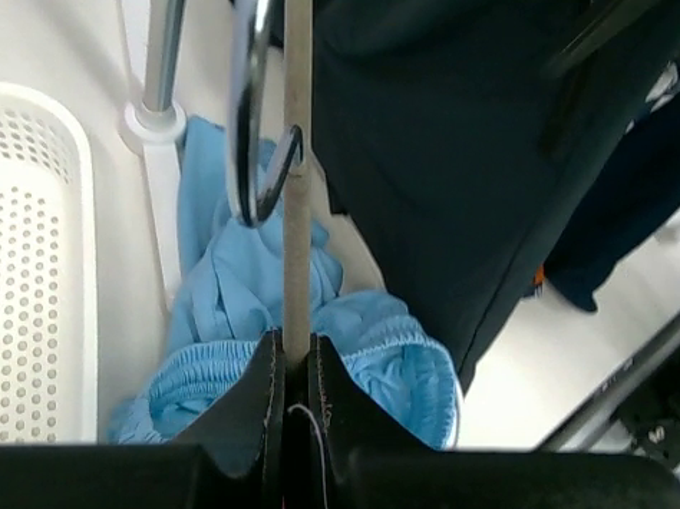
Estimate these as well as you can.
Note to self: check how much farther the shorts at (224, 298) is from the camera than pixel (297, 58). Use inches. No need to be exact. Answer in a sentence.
In this image, the shorts at (224, 298) is behind pixel (297, 58) by roughly 12 inches.
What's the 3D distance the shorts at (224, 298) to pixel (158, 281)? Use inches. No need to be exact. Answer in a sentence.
Between the shorts at (224, 298) and pixel (158, 281), the distance is 3 inches.
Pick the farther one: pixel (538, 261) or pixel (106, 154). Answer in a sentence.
Comparing pixel (538, 261) with pixel (106, 154), the object at greater depth is pixel (106, 154).
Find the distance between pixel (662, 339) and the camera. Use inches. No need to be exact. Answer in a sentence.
Relative to the camera, pixel (662, 339) sits at a depth of 23 inches.
